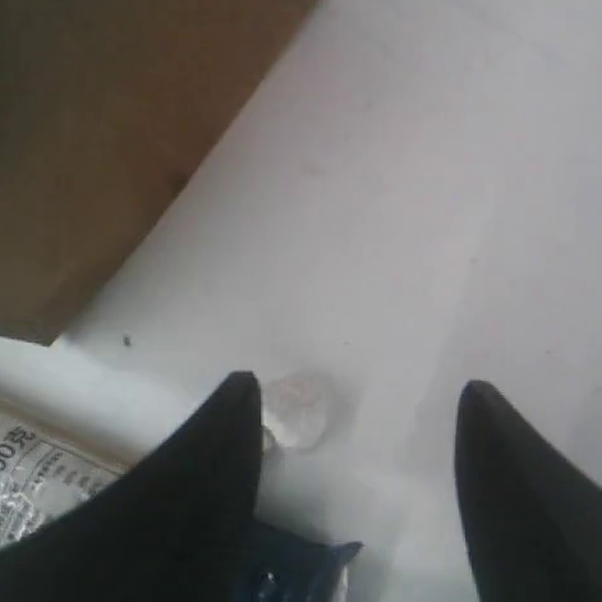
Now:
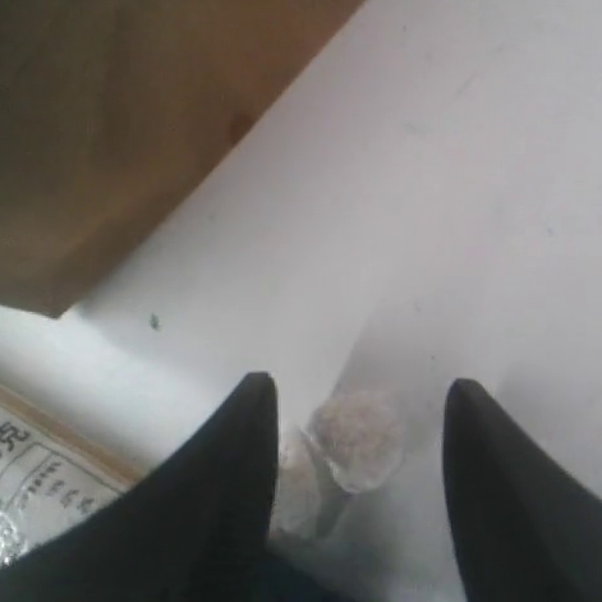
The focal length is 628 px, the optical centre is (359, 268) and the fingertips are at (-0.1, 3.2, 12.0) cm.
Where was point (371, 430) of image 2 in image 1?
[301, 402]
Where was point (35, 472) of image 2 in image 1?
[42, 461]
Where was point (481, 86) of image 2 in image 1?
[366, 136]
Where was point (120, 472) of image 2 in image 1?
[110, 456]
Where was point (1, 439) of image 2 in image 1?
[14, 439]
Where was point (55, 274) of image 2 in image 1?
[44, 309]
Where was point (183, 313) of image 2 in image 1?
[151, 334]
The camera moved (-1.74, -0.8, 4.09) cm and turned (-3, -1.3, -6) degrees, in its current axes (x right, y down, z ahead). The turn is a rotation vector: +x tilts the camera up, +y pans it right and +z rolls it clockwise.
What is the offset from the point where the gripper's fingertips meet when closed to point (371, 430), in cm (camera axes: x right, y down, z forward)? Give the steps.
In image 1: (301, 402)
Lens distortion: small
Without the rotation = (301, 402) rotated by (3, 1.3, 6) degrees = (304, 362)
Shift in y = 362 - 430 = -68 px
Pixels from centre = 362 - 268 = 94 px
Depth = (focal length * move down - pixels from centre * move ahead) / shift = (628 * (-0.8) - 94 * 4.09) / (-68) = (-502.4 - 384.46) / (-68) = -886.86 / (-68) = 13.0 cm
Right of the camera = (x - centre x) * depth / focal length = (371 - 359) * 13.0 / 628 = 0.2 cm
Down from the camera = (y - centre y) * depth / focal length = (430 - 268) * 13.0 / 628 = 3.4 cm
From the fingertips = (right, down, depth) - fingertips = (0.2, 3.4, 13.0) - (-0.1, 3.2, 12.0) = (0.3, 0.2, 1.0) cm
Would closing now pinch that exact spot? maybe
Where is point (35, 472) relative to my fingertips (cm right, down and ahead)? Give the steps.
In image 1: (42, 461)
Lens distortion: small
Without the rotation = (42, 461) rotated by (3, 1.3, 6) degrees = (47, 391)
Shift in y = 391 - 472 = -81 px
Pixels from centre = 391 - 268 = 123 px
Depth = (focal length * move down - pixels from centre * move ahead) / shift = (628 * (-0.8) - 123 * 4.09) / (-81) = (-502.4 - 503.07) / (-81) = -1005.47 / (-81) = 12.4 cm
Right of the camera = (x - centre x) * depth / focal length = (35 - 359) * 12.4 / 628 = -6.4 cm
Down from the camera = (y - centre y) * depth / focal length = (472 - 268) * 12.4 / 628 = 4.0 cm
From the fingertips = (right, down, depth) - fingertips = (-6.4, 4.0, 12.4) - (-0.1, 3.2, 12.0) = (-6.3, 0.8, 0.4) cm
Would closing now pinch that exact spot? no
